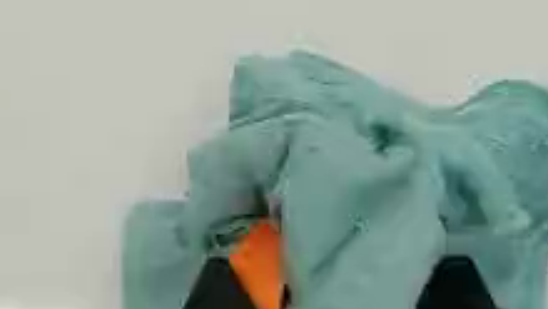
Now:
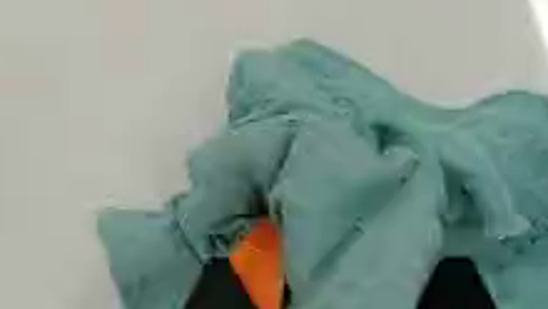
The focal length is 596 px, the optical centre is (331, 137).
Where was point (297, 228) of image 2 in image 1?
moved
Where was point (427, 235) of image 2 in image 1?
moved
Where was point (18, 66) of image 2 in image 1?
out of view
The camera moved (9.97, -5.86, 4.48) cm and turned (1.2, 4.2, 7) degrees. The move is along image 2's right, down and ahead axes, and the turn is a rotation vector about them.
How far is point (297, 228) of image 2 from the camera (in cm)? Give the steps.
In image 1: it moved, so can't triangulate
Estimated depth ≈ 16.5 cm
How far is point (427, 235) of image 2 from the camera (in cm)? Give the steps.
In image 1: it moved, so can't triangulate
Estimated depth ≈ 16.5 cm
